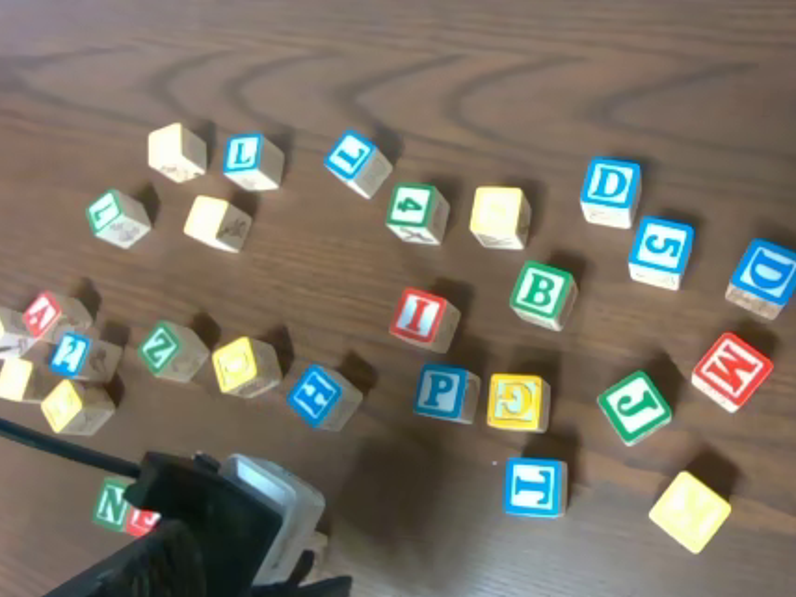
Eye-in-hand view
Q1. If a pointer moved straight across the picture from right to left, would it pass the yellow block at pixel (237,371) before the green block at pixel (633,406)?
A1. no

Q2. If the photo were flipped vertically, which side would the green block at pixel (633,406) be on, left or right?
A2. right

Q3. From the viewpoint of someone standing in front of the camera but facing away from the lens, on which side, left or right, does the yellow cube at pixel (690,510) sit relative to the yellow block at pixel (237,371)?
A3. right

